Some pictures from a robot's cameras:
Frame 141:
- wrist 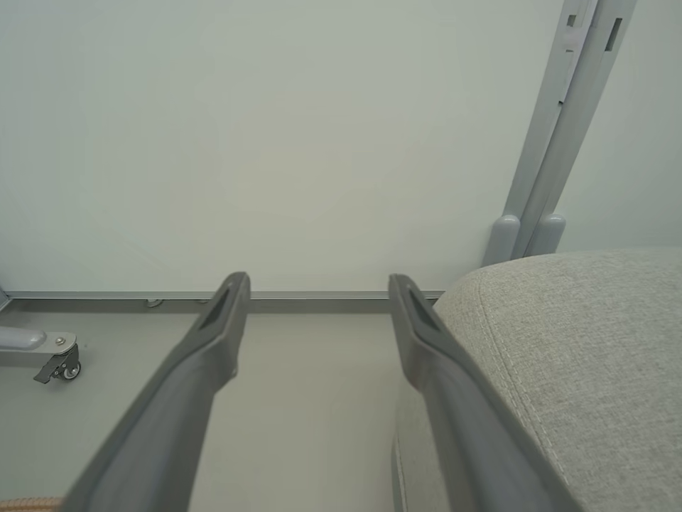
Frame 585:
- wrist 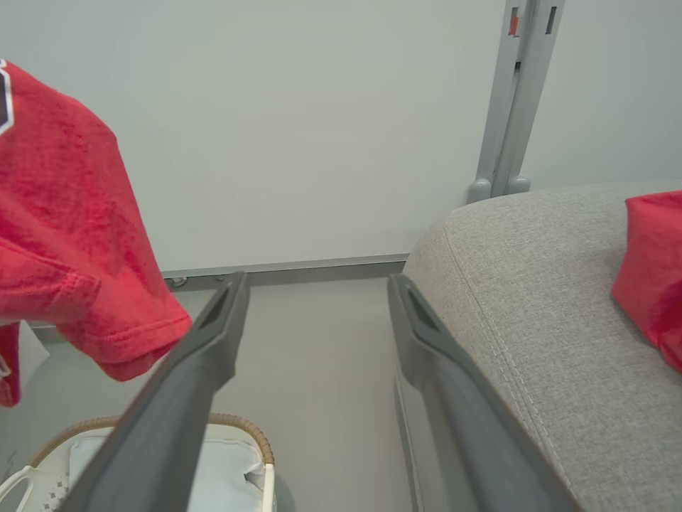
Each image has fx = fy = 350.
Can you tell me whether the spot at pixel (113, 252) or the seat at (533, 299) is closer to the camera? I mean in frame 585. the spot at pixel (113, 252)
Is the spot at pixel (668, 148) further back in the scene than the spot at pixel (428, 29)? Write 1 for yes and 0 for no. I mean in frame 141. 1
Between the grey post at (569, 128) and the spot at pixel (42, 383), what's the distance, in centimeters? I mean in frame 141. 94.2 centimeters
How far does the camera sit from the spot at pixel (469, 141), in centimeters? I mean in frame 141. 50.3 centimeters
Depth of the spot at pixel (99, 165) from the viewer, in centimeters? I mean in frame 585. 20.8 centimeters
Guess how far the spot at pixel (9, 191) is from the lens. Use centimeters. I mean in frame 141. 50.6 centimeters
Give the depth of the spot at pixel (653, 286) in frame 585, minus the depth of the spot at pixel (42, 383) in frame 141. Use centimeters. -34.7 centimeters
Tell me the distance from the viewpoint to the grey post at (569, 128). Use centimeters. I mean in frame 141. 49.8 centimeters
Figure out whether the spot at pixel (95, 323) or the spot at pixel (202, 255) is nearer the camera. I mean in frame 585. the spot at pixel (95, 323)
